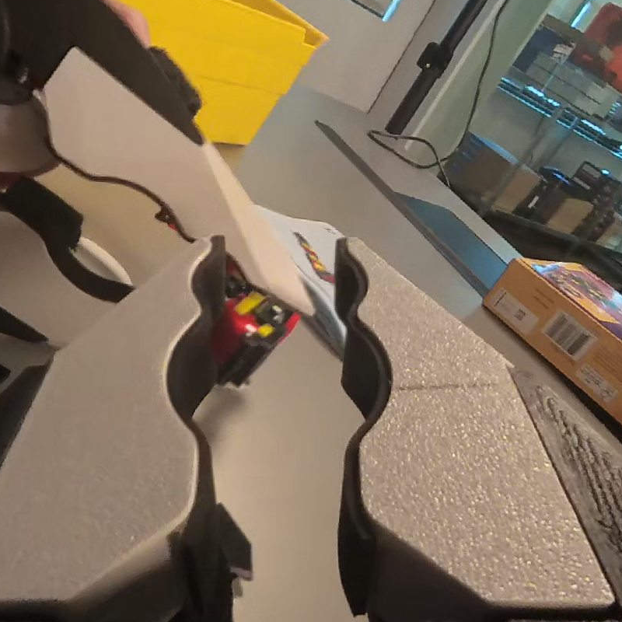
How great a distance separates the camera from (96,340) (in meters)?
0.100

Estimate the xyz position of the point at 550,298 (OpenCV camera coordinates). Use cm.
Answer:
(17.1, -1.0, 45.8)

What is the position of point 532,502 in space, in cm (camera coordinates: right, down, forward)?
(2.6, 2.2, 7.5)

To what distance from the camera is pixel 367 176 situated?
618 millimetres

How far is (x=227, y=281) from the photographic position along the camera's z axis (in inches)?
7.53

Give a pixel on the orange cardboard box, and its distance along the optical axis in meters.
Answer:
(602, 348), 0.436 meters

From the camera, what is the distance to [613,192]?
4.362 metres

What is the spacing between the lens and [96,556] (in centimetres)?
6.7

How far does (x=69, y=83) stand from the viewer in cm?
15.7

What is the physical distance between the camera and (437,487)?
7.7 cm

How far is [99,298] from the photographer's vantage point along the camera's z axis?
18.0 cm
